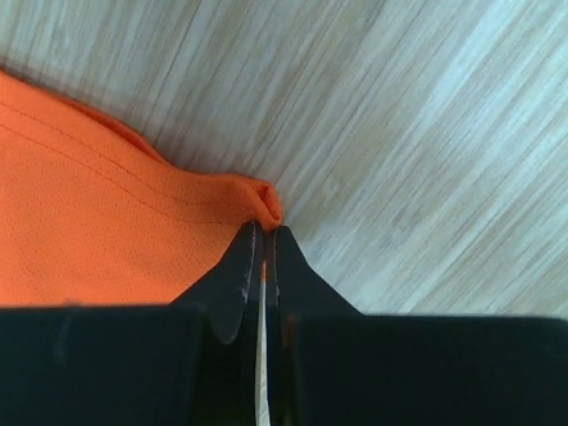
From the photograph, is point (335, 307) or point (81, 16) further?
point (81, 16)

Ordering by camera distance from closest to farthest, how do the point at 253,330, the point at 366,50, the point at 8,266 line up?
the point at 253,330
the point at 366,50
the point at 8,266

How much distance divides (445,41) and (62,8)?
10.0 centimetres

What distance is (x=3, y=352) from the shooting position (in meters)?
0.034

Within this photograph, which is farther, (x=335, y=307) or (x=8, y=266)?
(x=8, y=266)

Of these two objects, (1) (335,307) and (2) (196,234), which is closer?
(1) (335,307)

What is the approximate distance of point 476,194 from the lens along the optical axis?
0.463 feet

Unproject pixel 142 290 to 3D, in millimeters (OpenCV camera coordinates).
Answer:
(-47, 25, 167)

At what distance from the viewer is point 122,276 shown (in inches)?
6.49

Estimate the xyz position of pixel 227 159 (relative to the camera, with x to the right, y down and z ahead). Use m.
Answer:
(-0.016, -0.015, 0.144)

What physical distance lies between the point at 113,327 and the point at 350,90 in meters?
0.108

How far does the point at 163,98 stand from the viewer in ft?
0.450

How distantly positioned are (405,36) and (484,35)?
0.019 meters

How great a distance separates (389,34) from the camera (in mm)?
123

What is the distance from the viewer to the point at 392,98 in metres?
0.130

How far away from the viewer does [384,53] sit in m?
0.125

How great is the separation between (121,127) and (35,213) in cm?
4.3

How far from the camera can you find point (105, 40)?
13.1cm

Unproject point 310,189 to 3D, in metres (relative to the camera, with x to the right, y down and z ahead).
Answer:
(0.008, -0.007, 0.146)

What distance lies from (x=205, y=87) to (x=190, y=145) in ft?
0.059

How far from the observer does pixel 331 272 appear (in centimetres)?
15.9

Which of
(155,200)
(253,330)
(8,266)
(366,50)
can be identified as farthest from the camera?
(8,266)

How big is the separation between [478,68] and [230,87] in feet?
0.211
